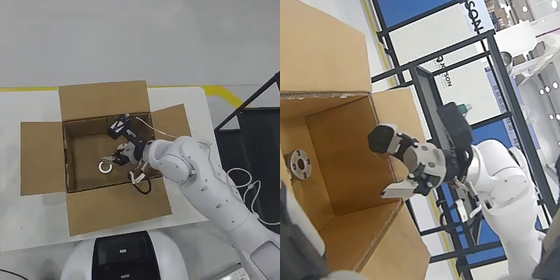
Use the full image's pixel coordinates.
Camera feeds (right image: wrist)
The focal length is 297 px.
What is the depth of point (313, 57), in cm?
39.2
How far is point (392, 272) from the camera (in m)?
0.428
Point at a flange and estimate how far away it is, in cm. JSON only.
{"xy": [302, 162], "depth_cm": 53.3}
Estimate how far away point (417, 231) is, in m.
0.585
